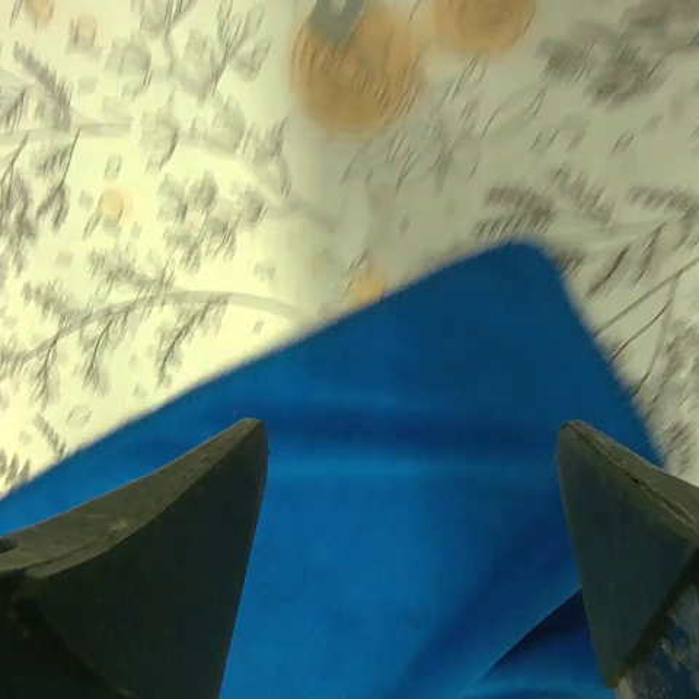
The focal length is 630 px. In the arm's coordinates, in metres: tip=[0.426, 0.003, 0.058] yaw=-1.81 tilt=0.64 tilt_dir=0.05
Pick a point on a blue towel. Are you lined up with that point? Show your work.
Blue towel: at (409, 603)
Where the gripper would land if lowered straight down: (448, 363)
Error right in the image ≈ -0.012 m
Error up in the image ≈ -0.089 m
Image right, in the arm's axes = (cos(yaw), sin(yaw)) = (cos(-1.81), sin(-1.81)) = (-0.237, -0.972)
Image up, in the arm's axes = (-sin(yaw), cos(yaw)) = (0.972, -0.237)
Move = error right × image right + error up × image up = -0.012 × (-0.237, -0.972) + (-0.089) × (0.972, -0.237) = (-0.084, 0.033) m
Goal = tip + move = (0.426, 0.003) + (-0.084, 0.033) = (0.342, 0.036) m
Distance to move = √((-0.084)² + 0.033²) = 0.090 m
Lined up (within 0.02 m)? 0.090 ≥ 0.02, so no
